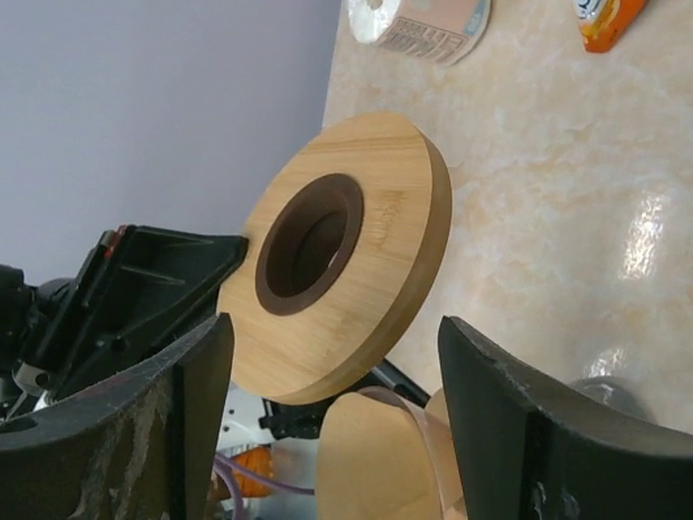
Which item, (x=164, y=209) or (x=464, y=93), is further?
(x=164, y=209)

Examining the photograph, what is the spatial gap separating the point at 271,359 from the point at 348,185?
71 mm

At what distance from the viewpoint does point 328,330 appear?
0.169 meters

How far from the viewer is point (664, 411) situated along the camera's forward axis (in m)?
0.362

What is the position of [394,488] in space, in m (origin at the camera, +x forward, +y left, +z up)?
(0.263, -0.024, -0.117)

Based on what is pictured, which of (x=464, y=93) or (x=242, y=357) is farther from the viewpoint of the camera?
(x=464, y=93)

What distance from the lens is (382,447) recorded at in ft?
0.895

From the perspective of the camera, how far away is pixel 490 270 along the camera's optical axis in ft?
1.655

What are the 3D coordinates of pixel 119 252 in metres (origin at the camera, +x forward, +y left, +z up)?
(0.271, 0.121, 0.004)

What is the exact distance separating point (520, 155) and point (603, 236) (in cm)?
11.4

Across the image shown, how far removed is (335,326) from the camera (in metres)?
0.167

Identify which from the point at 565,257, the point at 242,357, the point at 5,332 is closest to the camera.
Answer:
the point at 242,357

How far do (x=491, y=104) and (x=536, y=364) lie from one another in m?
0.254

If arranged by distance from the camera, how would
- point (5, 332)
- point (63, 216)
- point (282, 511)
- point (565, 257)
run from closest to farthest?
1. point (5, 332)
2. point (565, 257)
3. point (63, 216)
4. point (282, 511)

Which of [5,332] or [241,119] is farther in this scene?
[241,119]

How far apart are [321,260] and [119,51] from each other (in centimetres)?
62.6

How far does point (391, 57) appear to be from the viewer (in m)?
0.649

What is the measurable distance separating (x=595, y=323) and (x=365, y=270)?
31.2 centimetres

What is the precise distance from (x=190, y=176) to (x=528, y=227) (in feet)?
1.729

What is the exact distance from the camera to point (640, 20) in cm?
37.9

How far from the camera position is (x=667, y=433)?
6.9 centimetres

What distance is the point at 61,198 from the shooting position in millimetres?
710

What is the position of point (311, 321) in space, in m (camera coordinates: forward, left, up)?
(0.178, 0.012, -0.021)
